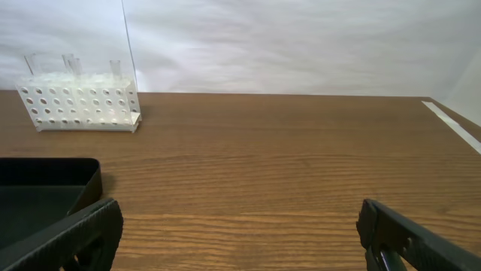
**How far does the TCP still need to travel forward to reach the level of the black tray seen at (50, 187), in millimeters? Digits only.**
182

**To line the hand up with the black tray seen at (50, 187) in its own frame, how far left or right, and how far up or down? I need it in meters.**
left 0.260, then down 0.142

